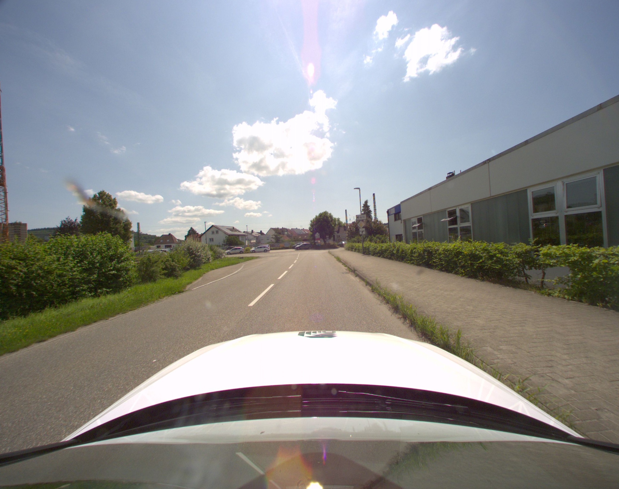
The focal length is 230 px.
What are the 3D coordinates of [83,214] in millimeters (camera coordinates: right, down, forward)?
(-34190, -4156, 34434)

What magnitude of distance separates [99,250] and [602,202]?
1642cm

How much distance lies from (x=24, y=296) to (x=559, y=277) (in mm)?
13565

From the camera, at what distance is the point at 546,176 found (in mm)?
7237

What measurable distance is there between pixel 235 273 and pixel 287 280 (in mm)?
6602

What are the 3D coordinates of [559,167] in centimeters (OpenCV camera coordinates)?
(726, -221, 683)

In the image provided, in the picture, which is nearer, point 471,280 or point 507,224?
point 471,280

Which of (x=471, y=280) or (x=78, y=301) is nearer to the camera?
(x=471, y=280)

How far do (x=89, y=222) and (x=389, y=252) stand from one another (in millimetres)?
41562

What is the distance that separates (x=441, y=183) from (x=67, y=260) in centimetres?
1706

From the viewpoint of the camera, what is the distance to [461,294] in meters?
5.30

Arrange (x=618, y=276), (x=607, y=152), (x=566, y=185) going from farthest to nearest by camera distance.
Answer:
1. (x=566, y=185)
2. (x=607, y=152)
3. (x=618, y=276)

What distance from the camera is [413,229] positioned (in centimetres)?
1957

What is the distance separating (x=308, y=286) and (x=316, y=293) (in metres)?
1.21

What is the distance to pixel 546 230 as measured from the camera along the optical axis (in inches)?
355

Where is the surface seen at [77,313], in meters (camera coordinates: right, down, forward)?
(-6.77, 1.99, 6.65)

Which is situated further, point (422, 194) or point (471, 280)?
point (422, 194)

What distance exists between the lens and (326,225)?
181 feet

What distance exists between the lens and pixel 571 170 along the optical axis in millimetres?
6528

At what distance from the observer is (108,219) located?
34.5m

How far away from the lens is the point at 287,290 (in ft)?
24.9

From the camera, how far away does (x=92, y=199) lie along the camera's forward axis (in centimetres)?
3473

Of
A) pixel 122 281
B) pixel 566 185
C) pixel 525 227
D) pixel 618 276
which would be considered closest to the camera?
pixel 618 276
